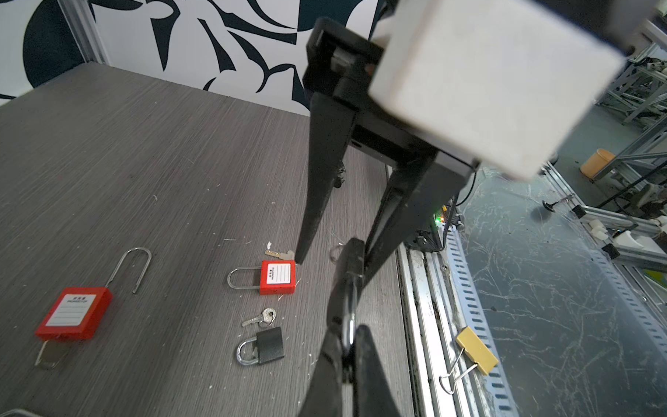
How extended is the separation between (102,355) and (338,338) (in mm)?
320

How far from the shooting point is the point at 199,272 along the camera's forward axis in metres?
0.344

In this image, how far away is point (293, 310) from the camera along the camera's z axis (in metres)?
0.337

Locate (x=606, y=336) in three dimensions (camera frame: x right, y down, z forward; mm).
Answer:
(462, 204, 399)

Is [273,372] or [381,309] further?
[381,309]

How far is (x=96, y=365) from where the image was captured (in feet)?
0.876

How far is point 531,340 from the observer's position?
1.216 feet

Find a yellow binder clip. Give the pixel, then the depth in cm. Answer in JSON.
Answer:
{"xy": [475, 348], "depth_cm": 33.0}

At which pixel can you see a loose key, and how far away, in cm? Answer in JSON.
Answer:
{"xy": [261, 317], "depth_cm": 32.2}

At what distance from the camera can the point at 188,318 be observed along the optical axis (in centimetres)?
30.9

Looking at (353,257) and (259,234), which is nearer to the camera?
(353,257)

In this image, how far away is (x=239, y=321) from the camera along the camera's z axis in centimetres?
31.7

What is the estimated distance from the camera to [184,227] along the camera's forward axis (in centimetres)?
38.0

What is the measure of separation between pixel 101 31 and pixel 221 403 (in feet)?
2.623

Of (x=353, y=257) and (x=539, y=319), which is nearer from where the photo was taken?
(x=353, y=257)

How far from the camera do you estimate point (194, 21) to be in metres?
0.576

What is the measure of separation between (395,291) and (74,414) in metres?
0.364

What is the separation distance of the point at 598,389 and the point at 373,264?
18.62 inches

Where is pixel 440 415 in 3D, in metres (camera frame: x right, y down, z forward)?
(0.127, 0.229, 0.294)
